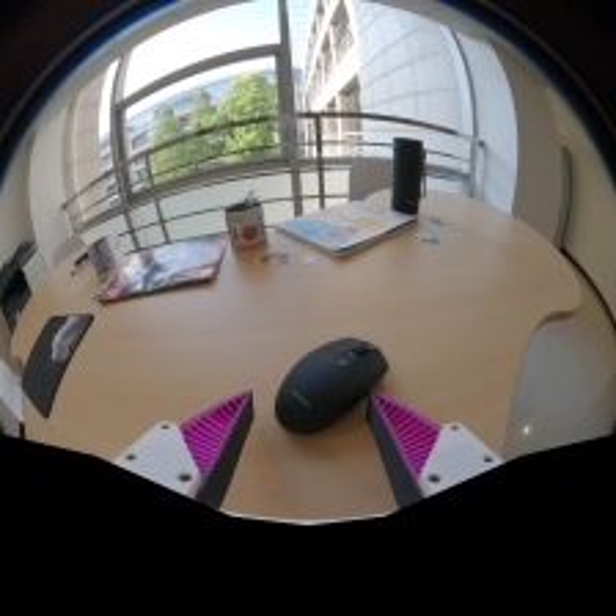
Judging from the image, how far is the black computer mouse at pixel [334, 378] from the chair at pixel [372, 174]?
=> 132.0 centimeters
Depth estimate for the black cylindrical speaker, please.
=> 47.8 centimeters
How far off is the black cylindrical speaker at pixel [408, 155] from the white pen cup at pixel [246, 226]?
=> 44.2 centimeters
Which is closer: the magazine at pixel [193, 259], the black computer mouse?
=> The black computer mouse
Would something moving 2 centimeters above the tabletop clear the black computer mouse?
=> No
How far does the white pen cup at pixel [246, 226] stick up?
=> 8.3 centimeters
